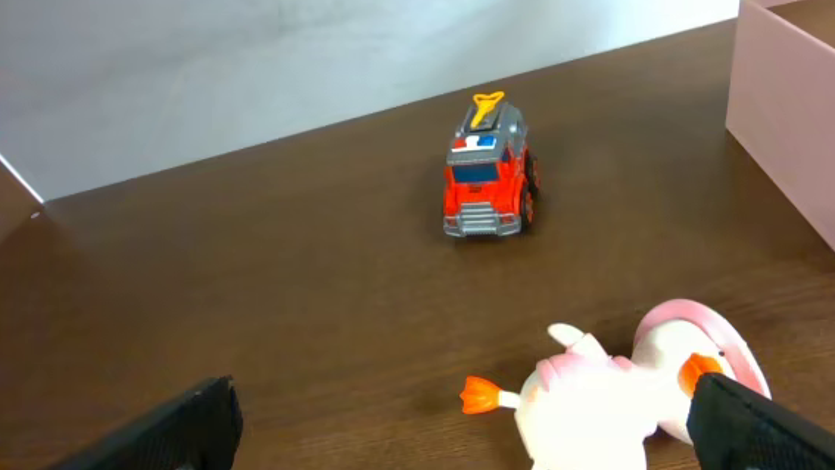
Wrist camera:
* **claw tip to the pink-and-white duck toy at pixel 592,402 distance:** 114mm
* **side shift to align with the red toy fire truck at pixel 491,189:** 16mm right
* **fingertip approach offset of the red toy fire truck at pixel 491,189:** 235mm
